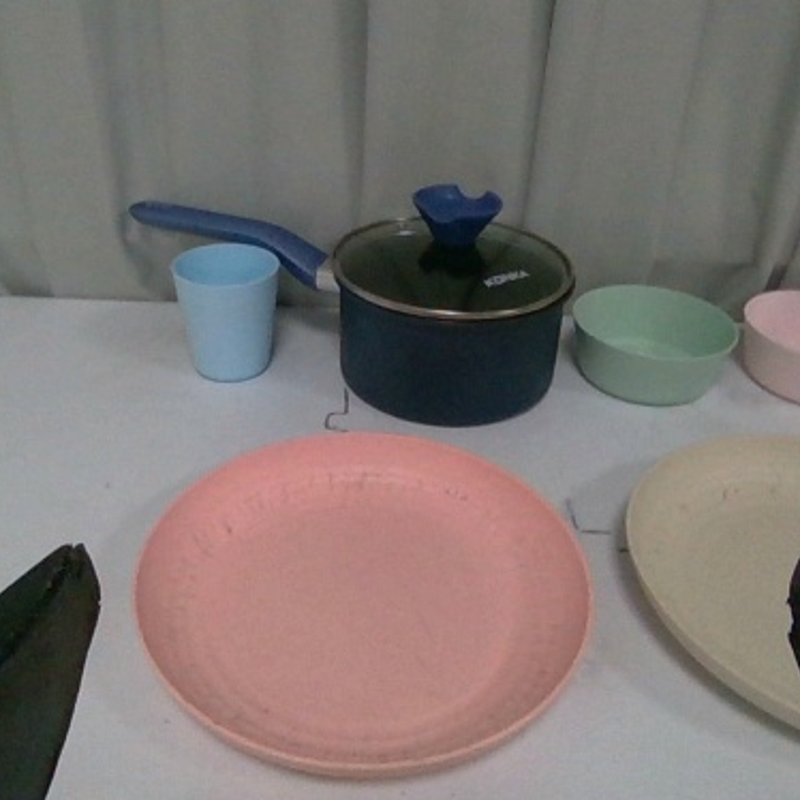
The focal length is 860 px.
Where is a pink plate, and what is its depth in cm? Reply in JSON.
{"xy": [364, 602], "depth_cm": 43.9}
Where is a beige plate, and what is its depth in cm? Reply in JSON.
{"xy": [726, 512], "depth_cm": 50.3}
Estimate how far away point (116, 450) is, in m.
0.559
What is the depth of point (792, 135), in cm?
61.7
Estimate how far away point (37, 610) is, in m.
0.085
